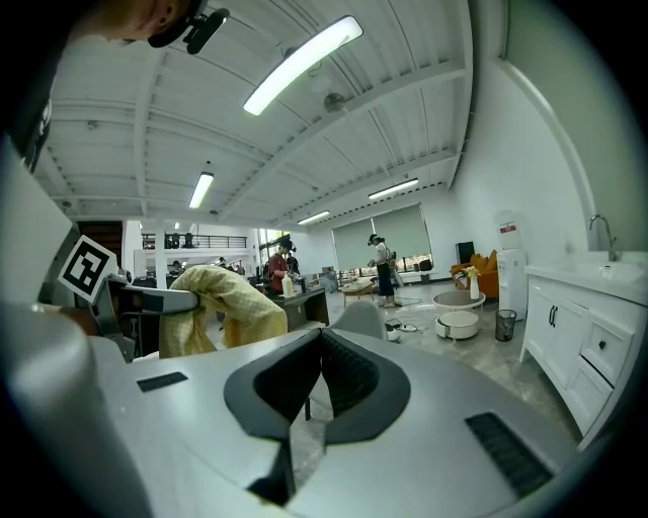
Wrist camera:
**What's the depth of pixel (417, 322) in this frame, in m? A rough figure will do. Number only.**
1.9

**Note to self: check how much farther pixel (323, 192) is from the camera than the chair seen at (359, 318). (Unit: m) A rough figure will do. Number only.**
2.7

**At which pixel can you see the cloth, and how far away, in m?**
(228, 303), 0.2 m

